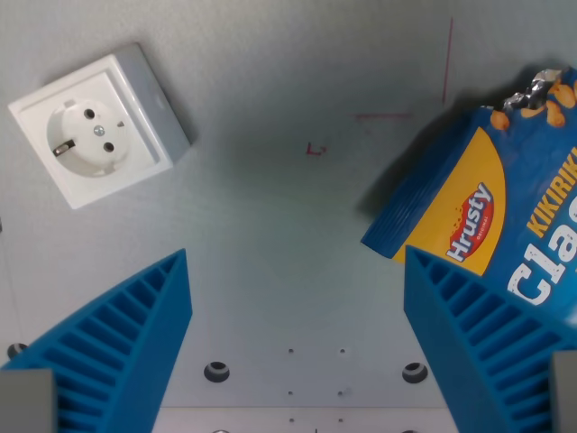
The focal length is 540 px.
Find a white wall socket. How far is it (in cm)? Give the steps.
Pixel: (103, 128)
Endpoints: (41, 160), (165, 98)
Apparent span = sqrt((165 - 41)**2 + (160 - 98)**2) = 139 px
Physical span ~ 7.2 cm
Depth = focal length * physical span / apparent span = 540 * 7.2 / 139 = 28.0 cm
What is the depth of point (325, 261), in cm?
35.5
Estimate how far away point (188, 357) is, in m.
0.38
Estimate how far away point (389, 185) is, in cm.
33.6
